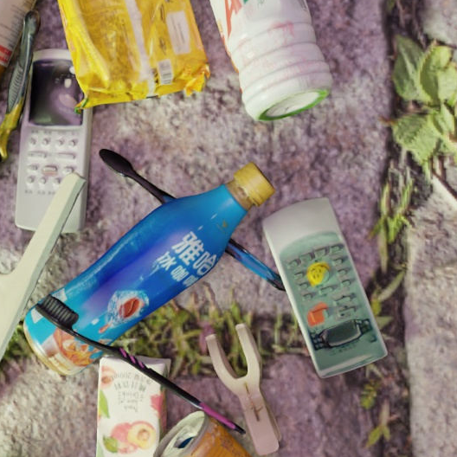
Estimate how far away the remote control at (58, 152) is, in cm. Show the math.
Edge pixels: (48, 49), (35, 230)
Actual size parallel to the image plane ≈ 14.9 cm
Size in the image = sqrt((48 - 35)^2 + (230 - 49)^2) = 181 px
Focal length ≈ 790 px
Depth = focal length * actual size / size in the image = 790 * 14.9 / 181 = 65.0 cm
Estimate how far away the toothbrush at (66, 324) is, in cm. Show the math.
Edge pixels: (43, 297), (237, 432)
Actual size parallel to the image plane ≈ 17.7 cm
Size in the image = sqrt((237 - 43)^2 + (432 - 297)^2) = 236 px
Depth = focal length * actual size / size in the image = 790 * 17.7 / 236 = 59.2 cm
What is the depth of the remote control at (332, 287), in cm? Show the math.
Edge pixels: (292, 204), (355, 368)
Actual size parallel to the image plane ≈ 13.6 cm
Size in the image = sqrt((355 - 292)^2 + (368 - 204)^2) = 176 px
Depth = focal length * actual size / size in the image = 790 * 13.6 / 176 = 61.0 cm
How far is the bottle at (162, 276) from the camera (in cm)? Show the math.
Edge pixels: (37, 357), (263, 175)
Actual size parallel to the image plane ≈ 22.3 cm
Size in the image = sqrt((263 - 37)^2 + (357 - 175)^2) = 290 px
Depth = focal length * actual size / size in the image = 790 * 22.3 / 290 = 60.7 cm
